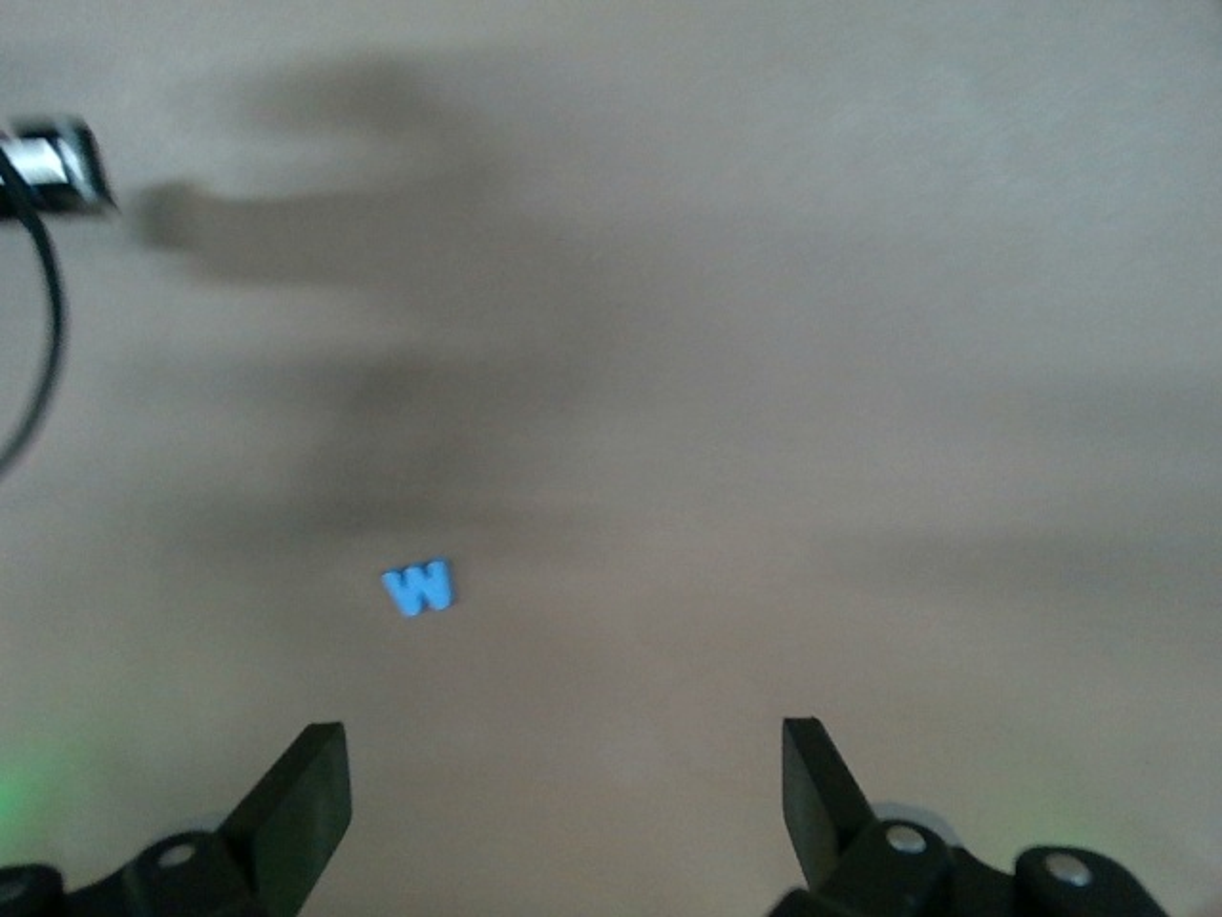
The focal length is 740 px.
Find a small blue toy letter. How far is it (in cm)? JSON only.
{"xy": [417, 587], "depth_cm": 45.1}
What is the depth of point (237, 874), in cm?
10.3
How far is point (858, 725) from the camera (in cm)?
47.1
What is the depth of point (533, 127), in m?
0.380
